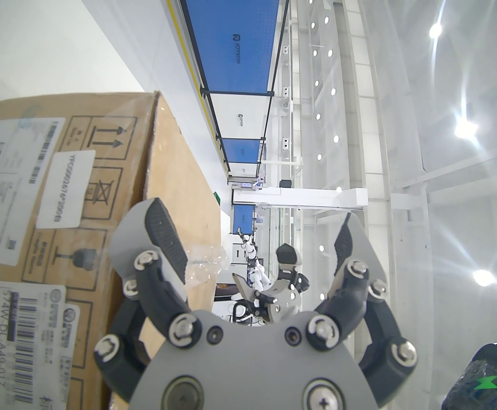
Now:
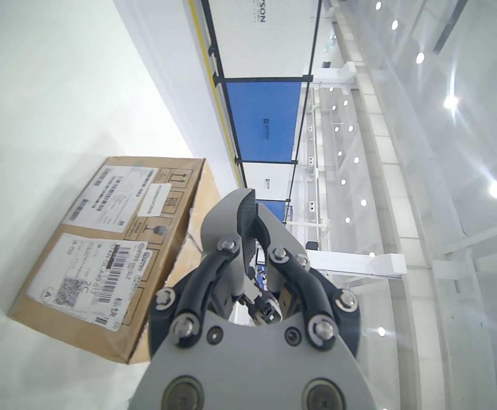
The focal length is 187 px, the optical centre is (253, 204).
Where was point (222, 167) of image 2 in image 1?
[186, 102]
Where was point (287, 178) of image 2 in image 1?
[262, 113]
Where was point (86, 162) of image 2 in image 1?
out of view
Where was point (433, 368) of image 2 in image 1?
hidden
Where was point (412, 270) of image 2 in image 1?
[372, 202]
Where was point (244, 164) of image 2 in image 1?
[212, 95]
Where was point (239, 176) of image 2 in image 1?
[207, 112]
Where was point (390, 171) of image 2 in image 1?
[365, 106]
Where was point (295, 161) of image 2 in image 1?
[271, 93]
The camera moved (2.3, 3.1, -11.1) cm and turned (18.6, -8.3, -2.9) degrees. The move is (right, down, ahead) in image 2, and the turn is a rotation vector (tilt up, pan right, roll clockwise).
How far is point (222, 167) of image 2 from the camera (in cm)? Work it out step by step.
Same point in image 1: (186, 102)
Lens distortion: small
With the camera's turn undone = (186, 102) rotated by (-18.6, 8.3, 2.9) degrees = (224, 171)
Shift in y = 171 − 167 = 4 px, too small to triangulate
Estimated depth ≈ 282.6 cm
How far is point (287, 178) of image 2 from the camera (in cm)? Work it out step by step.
Same point in image 1: (262, 113)
Lens distortion: small
With the camera's turn undone = (262, 113) rotated by (-18.6, 8.3, 2.9) degrees = (290, 180)
Shift in x = 290 − 287 = 3 px, too small to triangulate
Estimated depth ≈ 359.8 cm
